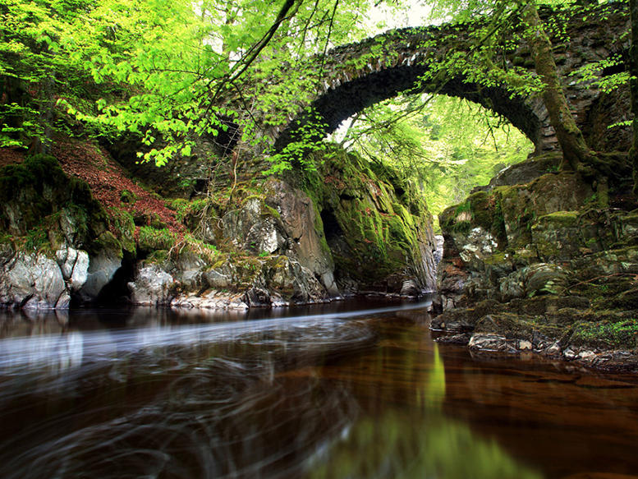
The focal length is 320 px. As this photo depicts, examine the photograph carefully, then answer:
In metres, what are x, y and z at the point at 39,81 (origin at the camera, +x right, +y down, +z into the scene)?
(-8.13, -4.61, 9.74)

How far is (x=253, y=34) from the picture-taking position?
401 centimetres

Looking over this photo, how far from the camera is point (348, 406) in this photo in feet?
6.50

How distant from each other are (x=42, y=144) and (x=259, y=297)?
7016mm

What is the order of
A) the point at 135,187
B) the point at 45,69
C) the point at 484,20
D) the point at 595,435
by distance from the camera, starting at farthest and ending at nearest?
the point at 135,187 → the point at 45,69 → the point at 484,20 → the point at 595,435

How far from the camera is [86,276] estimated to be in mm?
7107

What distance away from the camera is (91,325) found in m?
5.16

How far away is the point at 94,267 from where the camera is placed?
7.38 m

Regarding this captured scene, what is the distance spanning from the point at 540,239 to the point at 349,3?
17.1ft

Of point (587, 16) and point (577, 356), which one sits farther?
point (587, 16)

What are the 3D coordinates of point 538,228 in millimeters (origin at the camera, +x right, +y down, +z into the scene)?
(3078, -149, 4321)

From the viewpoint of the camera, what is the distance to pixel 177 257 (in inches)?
332

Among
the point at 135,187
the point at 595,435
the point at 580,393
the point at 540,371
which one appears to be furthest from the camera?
the point at 135,187

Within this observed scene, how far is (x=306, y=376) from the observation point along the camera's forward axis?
2.66 metres

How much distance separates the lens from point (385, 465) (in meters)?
1.34

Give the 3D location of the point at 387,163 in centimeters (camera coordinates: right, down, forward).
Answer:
(341, -370, 1549)

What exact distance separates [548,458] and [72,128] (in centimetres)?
1484

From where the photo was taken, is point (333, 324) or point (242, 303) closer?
point (333, 324)

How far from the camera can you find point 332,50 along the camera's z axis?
10.3 m

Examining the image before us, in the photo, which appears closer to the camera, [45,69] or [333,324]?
[333,324]

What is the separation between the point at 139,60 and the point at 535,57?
6491 millimetres

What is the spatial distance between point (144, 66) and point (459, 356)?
15.9 ft

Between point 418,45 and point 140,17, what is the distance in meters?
7.34
